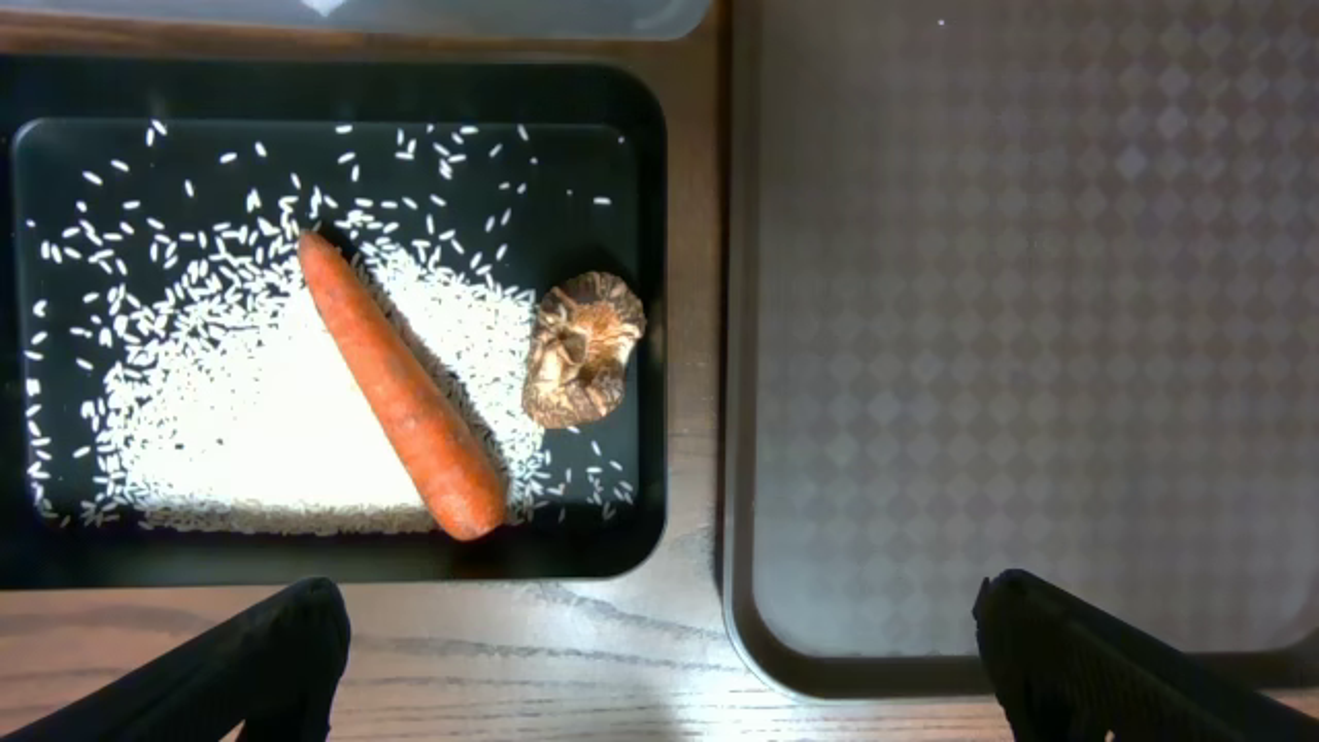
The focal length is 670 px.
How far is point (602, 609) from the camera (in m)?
0.289
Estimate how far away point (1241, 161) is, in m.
0.289
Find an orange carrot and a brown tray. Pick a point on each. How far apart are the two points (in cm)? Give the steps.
Orange carrot: pixel (437, 446), depth ≈ 25.3 cm
Brown tray: pixel (1023, 271), depth ≈ 28.7 cm
Difference across the image ≈ 25.1 cm
Depth difference = 28.7 - 25.3 = 3.4 cm
Total distance = sqrt(difference across the image^2 + depth difference^2) = sqrt(25.1^2 + 3.4^2) = 25.3 cm
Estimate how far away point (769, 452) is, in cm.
28.6
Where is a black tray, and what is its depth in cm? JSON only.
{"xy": [66, 91], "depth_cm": 25.2}
